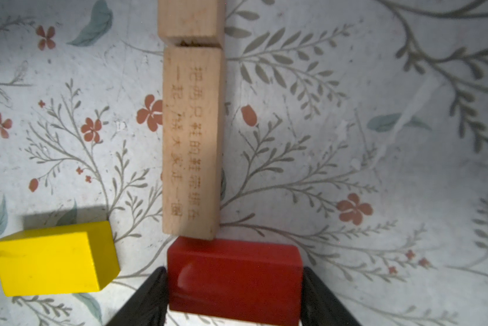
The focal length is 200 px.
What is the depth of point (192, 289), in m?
0.087
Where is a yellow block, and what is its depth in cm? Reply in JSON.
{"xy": [54, 260], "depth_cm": 10.0}
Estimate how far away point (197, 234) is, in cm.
8.8
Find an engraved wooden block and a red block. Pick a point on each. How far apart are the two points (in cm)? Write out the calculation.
Engraved wooden block: at (194, 66), depth ≈ 8.0 cm
Red block: at (237, 280), depth ≈ 8.4 cm
Difference across the image ≈ 8.5 cm
Depth difference = 8.4 - 8.0 = 0.4 cm
Straight-line distance = √(difference across the image² + depth difference²) = √(8.5² + 0.4²) = 8.5 cm
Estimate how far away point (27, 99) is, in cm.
10.9
